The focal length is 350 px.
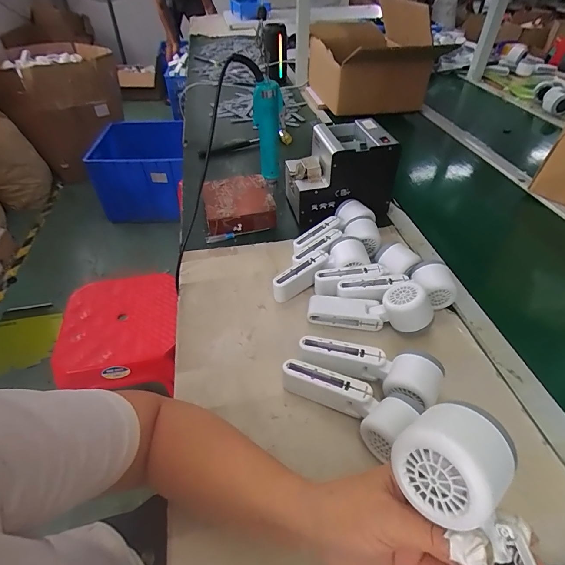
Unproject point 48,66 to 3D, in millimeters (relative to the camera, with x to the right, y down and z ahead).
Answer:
(-1241, -1143, 1833)

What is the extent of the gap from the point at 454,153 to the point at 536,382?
1.439m

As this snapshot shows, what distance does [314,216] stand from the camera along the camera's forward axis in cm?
66.3

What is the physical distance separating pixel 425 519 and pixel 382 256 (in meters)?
0.393

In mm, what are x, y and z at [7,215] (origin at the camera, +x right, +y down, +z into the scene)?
(-1450, -351, 1827)

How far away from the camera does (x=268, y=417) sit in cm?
40.5

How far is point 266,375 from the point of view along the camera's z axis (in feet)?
1.460

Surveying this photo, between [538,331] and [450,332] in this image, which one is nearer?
[450,332]

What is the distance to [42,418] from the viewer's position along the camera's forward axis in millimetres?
247

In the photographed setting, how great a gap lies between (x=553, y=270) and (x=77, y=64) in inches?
97.50

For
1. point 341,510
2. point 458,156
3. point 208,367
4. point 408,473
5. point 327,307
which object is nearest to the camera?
point 408,473

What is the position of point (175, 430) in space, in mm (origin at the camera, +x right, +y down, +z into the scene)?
(-99, 137, 324)

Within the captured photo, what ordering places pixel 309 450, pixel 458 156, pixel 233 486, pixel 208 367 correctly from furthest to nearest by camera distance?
pixel 458 156, pixel 208 367, pixel 309 450, pixel 233 486

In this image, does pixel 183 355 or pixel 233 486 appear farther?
pixel 183 355

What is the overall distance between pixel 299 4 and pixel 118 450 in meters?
1.317

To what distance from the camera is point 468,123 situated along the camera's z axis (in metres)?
1.439

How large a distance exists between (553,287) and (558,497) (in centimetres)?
63.9

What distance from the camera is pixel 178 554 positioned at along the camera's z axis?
0.313 metres

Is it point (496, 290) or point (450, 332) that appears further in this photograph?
point (496, 290)

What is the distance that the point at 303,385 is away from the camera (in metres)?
0.425

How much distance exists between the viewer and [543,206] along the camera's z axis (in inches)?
29.88

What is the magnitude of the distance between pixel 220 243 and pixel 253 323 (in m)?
0.210

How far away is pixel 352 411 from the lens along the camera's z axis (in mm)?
401
